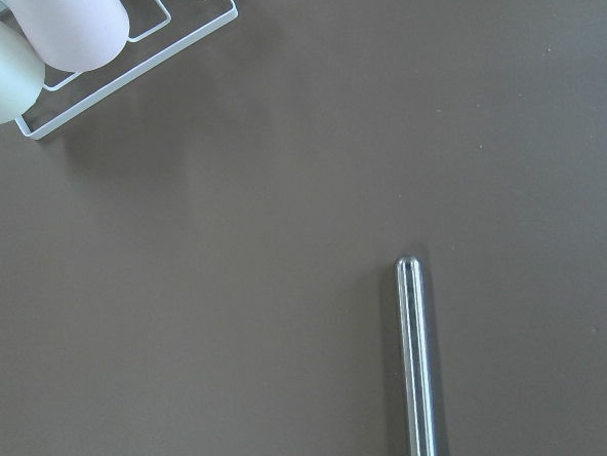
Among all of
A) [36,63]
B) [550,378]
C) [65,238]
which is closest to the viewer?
[36,63]

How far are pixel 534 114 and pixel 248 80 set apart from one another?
0.26 m

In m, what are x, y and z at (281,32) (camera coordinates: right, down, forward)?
(-0.021, -0.183, 0.447)

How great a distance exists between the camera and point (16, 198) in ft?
1.48

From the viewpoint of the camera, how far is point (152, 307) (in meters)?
0.44

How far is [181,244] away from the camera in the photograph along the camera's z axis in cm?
44.0

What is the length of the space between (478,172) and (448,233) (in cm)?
6.2

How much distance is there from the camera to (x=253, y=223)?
1.437ft

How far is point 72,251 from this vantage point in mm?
446

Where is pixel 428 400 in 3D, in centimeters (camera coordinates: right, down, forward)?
(10.6, 14.6, 40.4)

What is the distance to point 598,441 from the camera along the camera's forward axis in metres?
0.41

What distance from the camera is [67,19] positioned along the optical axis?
323 mm

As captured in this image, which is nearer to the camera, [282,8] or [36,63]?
[36,63]

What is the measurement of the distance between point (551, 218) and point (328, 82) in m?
0.23

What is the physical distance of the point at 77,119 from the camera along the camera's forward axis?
45.3cm

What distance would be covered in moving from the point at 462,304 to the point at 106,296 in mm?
325

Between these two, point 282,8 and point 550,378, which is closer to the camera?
point 550,378

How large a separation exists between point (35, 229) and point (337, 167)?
0.29m

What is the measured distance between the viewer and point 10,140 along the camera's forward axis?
455mm

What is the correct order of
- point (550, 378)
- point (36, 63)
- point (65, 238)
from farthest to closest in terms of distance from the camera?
point (65, 238) → point (550, 378) → point (36, 63)

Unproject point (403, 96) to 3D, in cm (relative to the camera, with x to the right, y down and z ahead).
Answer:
(9.2, -12.1, 43.8)

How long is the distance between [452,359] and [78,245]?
1.172 feet
